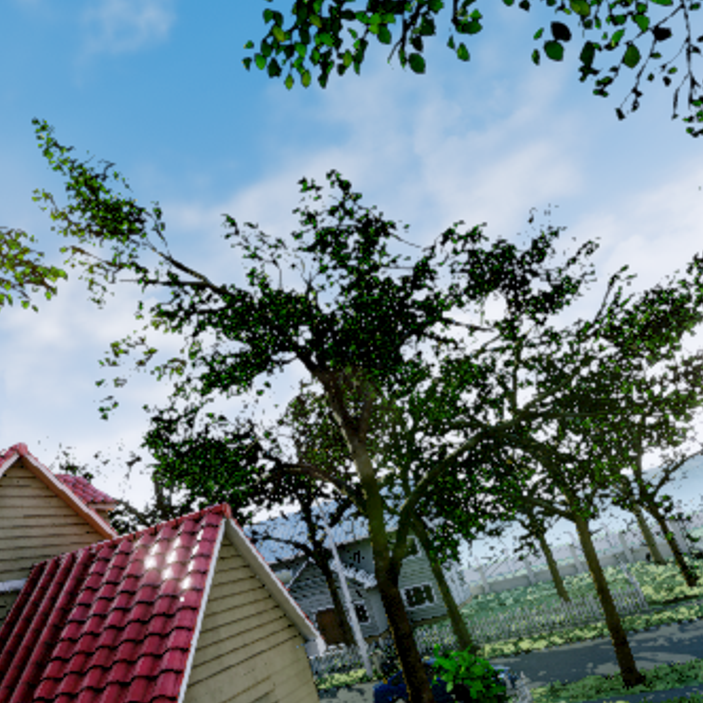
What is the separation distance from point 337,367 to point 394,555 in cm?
426

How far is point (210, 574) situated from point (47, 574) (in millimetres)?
4678

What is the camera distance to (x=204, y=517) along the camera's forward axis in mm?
13570

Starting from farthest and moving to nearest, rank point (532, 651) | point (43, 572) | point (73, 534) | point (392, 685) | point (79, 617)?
point (532, 651)
point (392, 685)
point (73, 534)
point (43, 572)
point (79, 617)

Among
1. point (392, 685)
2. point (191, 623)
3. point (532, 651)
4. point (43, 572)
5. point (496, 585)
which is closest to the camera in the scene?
point (191, 623)

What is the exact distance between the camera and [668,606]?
31516 mm

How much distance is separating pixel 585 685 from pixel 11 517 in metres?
17.1

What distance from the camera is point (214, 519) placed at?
44.0 ft

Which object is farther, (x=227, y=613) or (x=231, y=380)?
(x=231, y=380)

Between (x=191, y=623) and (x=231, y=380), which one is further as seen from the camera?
(x=231, y=380)

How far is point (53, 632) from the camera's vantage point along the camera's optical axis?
40.5 feet

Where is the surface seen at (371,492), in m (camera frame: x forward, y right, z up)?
(14.83, 0.31, -3.09)

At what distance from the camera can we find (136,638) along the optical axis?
37.0 feet

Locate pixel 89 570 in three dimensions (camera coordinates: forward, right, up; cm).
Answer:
(1357, -566, -474)

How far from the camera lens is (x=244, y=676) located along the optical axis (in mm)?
12570

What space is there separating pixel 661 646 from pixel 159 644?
765 inches

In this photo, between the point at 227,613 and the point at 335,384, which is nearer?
the point at 227,613

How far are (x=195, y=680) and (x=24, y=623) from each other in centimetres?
455

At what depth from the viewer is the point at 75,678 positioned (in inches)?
432

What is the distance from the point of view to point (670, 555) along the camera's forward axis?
2027 inches

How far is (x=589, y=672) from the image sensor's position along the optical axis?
22.9 m

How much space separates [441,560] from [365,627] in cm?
2643

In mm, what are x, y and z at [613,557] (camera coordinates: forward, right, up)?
(52291, 18063, -15055)
